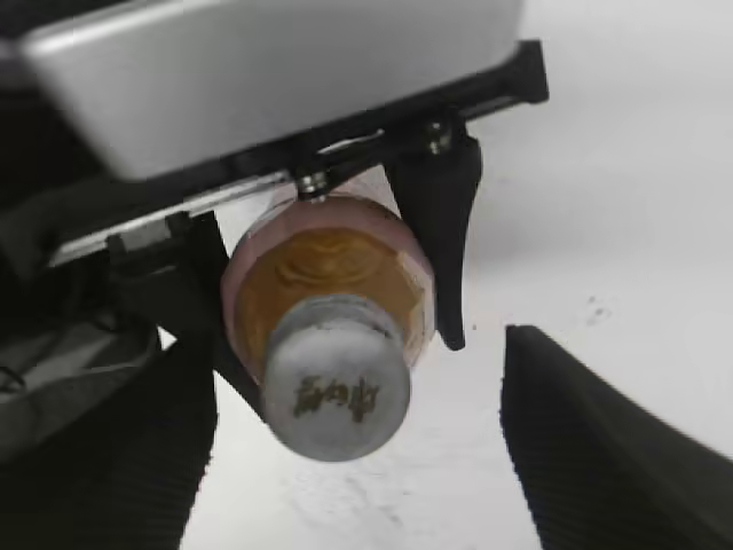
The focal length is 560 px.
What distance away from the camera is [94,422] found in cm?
8.3

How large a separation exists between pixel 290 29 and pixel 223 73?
10 mm

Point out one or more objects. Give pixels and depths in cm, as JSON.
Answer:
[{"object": "white-grey cap", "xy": [335, 379], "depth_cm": 10.4}]

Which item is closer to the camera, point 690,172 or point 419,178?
point 419,178

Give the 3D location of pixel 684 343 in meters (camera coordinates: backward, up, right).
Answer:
(-0.342, -0.054, 0.190)

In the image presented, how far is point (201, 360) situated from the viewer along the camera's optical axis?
106 mm

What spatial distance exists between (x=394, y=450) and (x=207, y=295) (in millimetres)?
222

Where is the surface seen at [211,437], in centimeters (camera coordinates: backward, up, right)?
(-11.2, -3.6, -3.1)

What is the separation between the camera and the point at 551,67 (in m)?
0.308

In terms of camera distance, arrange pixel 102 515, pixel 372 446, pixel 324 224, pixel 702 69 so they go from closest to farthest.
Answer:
1. pixel 102 515
2. pixel 372 446
3. pixel 324 224
4. pixel 702 69

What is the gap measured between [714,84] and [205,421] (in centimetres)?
33.0

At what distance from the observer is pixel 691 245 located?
0.332m

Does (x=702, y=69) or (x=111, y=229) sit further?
(x=702, y=69)

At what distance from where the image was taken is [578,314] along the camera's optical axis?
0.335 meters

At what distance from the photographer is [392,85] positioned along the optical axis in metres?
0.078

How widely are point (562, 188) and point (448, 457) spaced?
0.174 m

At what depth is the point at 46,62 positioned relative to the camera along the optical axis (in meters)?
0.067

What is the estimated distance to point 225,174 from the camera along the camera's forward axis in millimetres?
133
